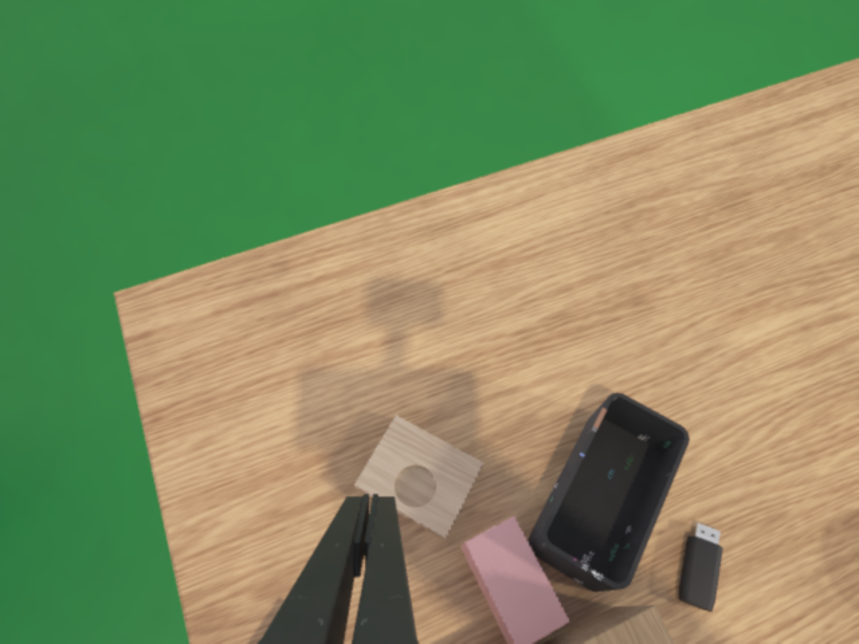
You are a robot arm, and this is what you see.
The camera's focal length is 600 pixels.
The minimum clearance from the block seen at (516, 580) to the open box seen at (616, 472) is 0.4 cm.
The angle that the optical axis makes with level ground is 64 degrees.
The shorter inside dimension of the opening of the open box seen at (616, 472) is 4.7 cm.
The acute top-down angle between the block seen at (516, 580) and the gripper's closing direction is 64 degrees.
